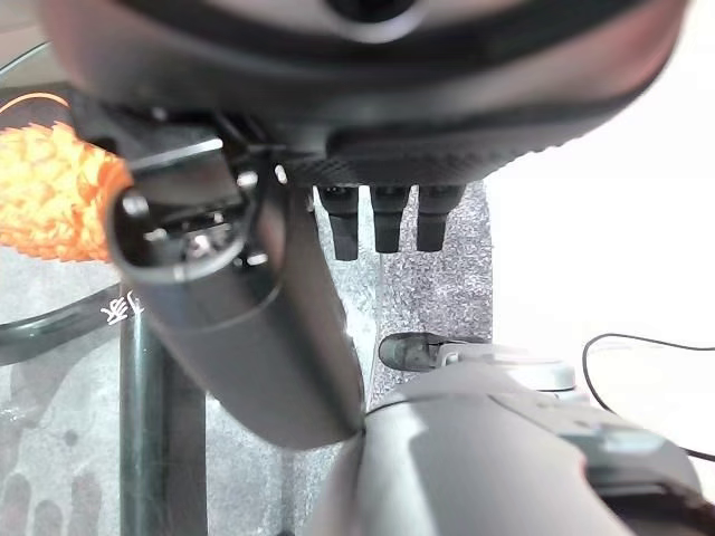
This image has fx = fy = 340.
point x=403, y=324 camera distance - 0.604 m
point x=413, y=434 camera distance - 0.104 m
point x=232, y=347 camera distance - 0.061 m
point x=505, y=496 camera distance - 0.086 m
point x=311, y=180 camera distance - 0.071 m
